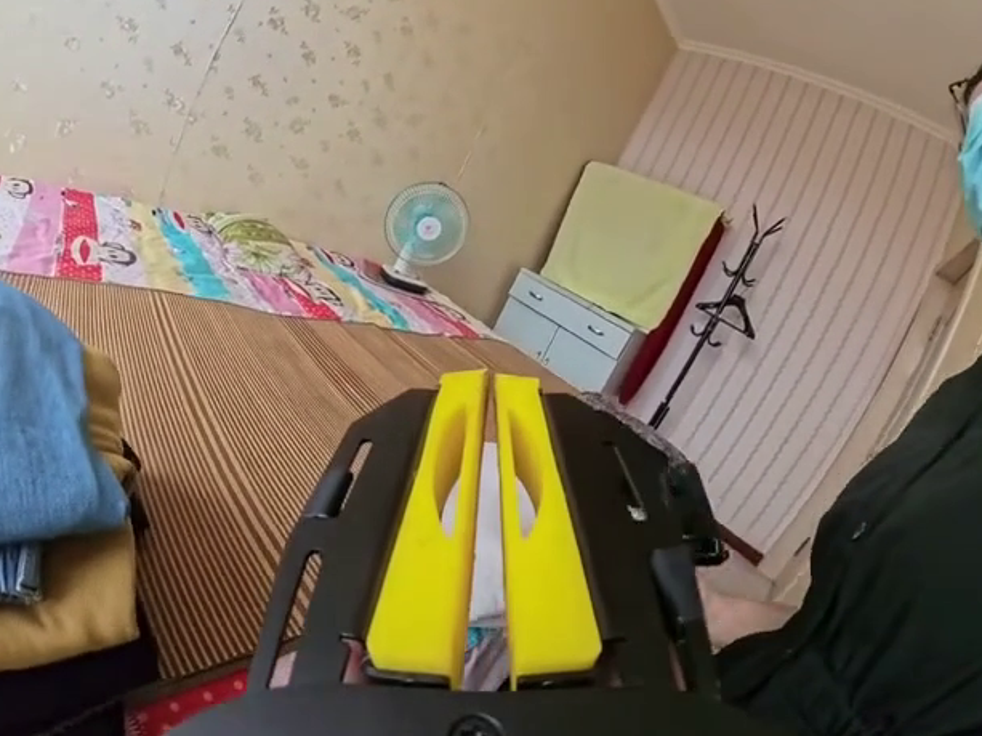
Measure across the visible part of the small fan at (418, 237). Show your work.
Physical size ≈ 35.6 cm
Endpoints: (386, 236), (464, 239)
Size in the image = √((464 − 386)² + (239 − 236)²) = 78 px
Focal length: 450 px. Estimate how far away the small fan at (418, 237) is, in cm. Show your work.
Distance from the camera = focal length × physical size / size in the image = 450 × 35.6 / 78 = 205.4 cm
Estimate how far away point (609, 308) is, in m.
2.926
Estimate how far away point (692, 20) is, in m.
2.524
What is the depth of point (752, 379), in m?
2.758
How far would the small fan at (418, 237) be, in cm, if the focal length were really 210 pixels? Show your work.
Distance from the camera = focal length × physical size / size in the image = 210 × 35.6 / 78 = 95.8 cm
